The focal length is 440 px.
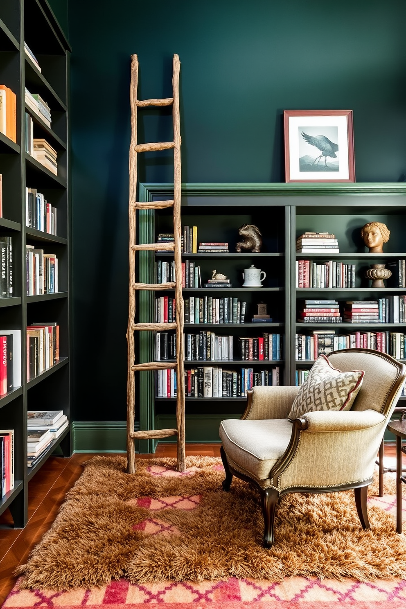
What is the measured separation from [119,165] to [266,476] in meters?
2.48

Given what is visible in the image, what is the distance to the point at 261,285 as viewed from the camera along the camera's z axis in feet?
11.2

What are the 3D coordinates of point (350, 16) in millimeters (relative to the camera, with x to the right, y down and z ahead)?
(1157, -2267, 3424)

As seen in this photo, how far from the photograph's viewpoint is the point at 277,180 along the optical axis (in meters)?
3.41

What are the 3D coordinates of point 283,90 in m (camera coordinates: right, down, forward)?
(0.63, -1.68, 3.42)

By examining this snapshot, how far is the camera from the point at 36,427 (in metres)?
2.83

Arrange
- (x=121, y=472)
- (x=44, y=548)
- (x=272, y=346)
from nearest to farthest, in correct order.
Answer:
(x=44, y=548)
(x=121, y=472)
(x=272, y=346)

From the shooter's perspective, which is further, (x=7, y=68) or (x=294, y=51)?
(x=294, y=51)

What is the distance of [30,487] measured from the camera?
8.83ft

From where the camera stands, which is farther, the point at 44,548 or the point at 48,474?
the point at 48,474

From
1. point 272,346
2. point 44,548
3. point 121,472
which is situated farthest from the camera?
point 272,346

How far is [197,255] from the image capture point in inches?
127

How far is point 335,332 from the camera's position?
3.48 meters

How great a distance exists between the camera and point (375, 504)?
94.7 inches

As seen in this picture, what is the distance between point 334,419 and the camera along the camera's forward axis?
1992 millimetres

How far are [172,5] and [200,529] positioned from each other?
364cm

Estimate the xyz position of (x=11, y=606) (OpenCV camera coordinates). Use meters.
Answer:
(-0.72, 1.13, 1.63)

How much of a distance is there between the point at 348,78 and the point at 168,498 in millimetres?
3323

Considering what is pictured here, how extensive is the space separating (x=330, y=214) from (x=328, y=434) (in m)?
2.05

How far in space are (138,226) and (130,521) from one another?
2043 mm

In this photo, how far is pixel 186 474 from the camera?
2.81m

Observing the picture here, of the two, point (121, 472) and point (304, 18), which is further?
point (304, 18)

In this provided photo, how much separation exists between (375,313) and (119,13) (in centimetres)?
304
